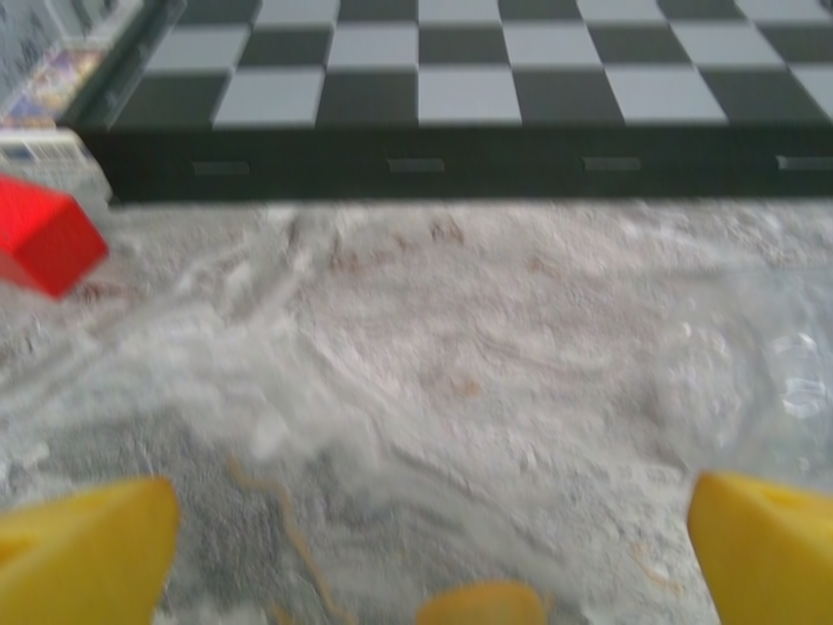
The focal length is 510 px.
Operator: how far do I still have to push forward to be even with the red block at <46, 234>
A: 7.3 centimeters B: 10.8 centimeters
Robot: B
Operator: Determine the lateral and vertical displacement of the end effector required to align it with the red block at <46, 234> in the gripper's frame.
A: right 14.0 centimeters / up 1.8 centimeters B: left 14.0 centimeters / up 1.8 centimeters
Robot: B
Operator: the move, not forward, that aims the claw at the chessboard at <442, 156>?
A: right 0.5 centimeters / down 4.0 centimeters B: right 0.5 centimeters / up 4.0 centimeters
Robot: B
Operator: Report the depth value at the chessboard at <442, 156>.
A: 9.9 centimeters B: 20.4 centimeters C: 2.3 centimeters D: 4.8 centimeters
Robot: B
